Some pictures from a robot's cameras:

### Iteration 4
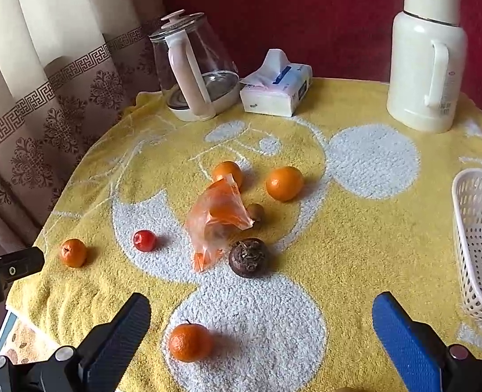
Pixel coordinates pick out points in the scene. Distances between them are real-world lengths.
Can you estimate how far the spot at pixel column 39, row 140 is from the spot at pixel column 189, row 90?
49.5 cm


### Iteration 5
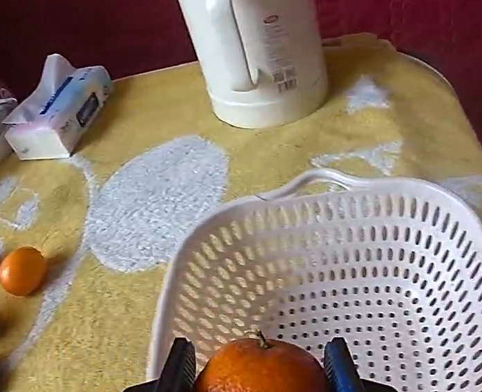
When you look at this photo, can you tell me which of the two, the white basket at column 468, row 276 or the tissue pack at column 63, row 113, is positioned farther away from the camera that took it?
The tissue pack

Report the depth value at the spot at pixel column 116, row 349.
27.2 cm

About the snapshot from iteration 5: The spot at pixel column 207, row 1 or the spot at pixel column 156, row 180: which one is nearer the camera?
The spot at pixel column 207, row 1


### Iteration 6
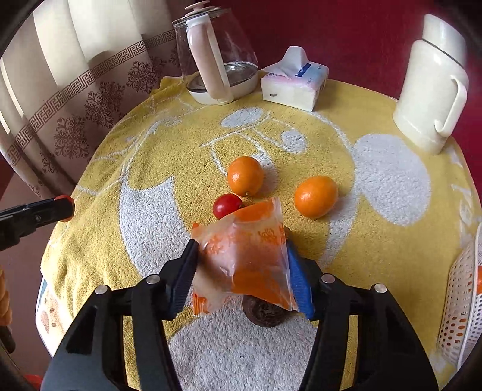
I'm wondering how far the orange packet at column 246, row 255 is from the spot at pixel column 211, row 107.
29.3 cm


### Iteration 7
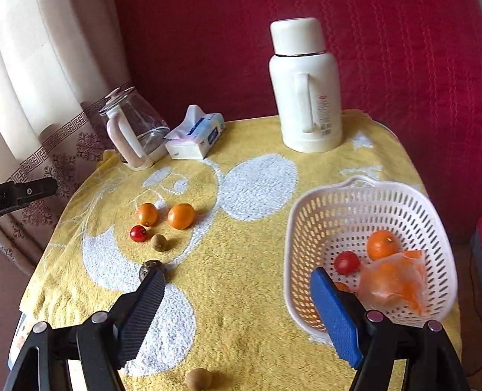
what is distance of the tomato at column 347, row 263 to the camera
22.1 cm

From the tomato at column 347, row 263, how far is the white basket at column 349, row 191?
7.9 cm


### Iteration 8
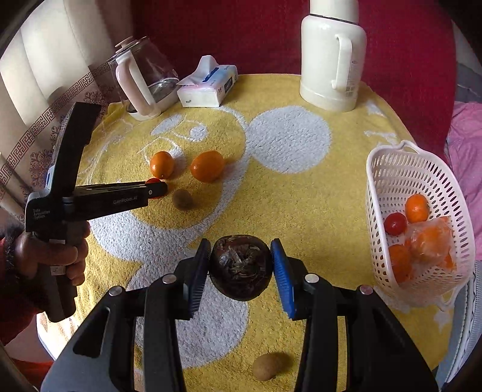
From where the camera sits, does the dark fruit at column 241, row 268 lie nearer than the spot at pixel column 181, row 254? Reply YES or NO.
YES

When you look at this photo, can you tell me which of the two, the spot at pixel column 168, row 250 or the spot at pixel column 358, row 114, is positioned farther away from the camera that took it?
The spot at pixel column 358, row 114

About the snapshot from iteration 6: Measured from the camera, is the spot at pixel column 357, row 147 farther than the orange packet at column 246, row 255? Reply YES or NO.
YES


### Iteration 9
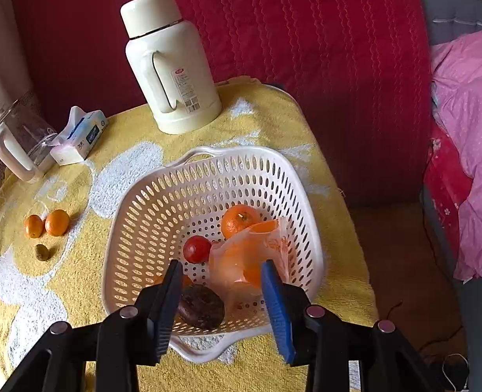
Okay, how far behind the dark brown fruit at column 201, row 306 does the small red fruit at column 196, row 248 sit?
6.1 cm

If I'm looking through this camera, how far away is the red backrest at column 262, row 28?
68.1 cm

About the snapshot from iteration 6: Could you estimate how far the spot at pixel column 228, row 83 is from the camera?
25.6 cm

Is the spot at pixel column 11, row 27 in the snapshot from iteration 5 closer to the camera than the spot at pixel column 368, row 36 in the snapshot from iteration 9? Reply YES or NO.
NO

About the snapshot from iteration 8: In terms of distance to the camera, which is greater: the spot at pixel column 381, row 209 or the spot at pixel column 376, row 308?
The spot at pixel column 381, row 209

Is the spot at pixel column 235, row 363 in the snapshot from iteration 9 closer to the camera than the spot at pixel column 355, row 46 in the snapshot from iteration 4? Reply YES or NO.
YES

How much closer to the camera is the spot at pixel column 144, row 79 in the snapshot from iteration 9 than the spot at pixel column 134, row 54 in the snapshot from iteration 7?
59.5 cm

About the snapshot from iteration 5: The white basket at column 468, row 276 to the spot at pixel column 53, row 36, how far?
107.3 cm

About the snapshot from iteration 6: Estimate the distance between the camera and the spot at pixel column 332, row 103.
26.7 cm

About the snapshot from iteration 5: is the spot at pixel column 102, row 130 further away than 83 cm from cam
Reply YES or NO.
NO

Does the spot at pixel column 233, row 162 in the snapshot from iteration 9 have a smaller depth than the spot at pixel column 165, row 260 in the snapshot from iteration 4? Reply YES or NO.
YES

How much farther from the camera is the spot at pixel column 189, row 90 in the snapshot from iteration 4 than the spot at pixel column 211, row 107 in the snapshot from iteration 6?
9.1 cm

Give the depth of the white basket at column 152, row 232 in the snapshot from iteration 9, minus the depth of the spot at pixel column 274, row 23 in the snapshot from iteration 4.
-57.4 cm

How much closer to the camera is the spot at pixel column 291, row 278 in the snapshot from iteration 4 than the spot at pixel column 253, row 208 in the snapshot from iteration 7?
9.1 cm

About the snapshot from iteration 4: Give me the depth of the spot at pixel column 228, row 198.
27.3 cm

